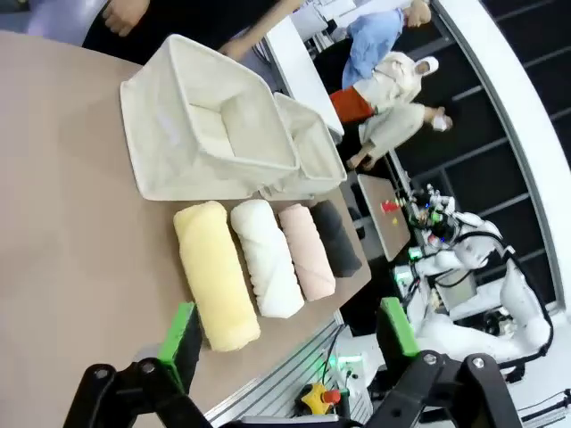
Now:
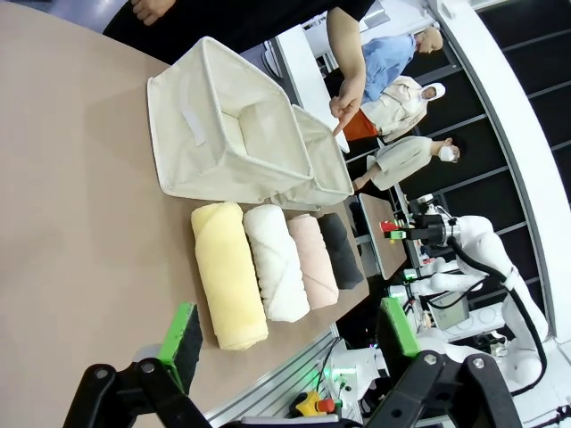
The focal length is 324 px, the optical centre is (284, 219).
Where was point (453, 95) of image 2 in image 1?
[447, 68]
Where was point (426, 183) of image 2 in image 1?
[425, 158]
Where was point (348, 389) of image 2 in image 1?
[355, 377]
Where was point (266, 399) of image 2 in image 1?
[270, 394]
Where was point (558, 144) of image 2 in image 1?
[556, 112]
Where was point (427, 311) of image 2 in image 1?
[434, 289]
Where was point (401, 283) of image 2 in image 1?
[406, 262]
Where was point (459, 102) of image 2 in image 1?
[453, 74]
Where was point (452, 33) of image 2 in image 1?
[442, 5]
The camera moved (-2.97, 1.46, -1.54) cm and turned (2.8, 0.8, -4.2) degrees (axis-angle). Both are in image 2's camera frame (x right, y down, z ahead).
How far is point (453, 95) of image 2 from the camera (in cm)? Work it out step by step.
Match in image 1: (447, 68)
Lens distortion: too large to triangulate
Estimated depth ≈ 377.0 cm
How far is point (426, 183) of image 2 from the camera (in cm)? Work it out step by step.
Match in image 1: (425, 158)
Lens distortion: too large to triangulate
Estimated depth ≈ 412.6 cm
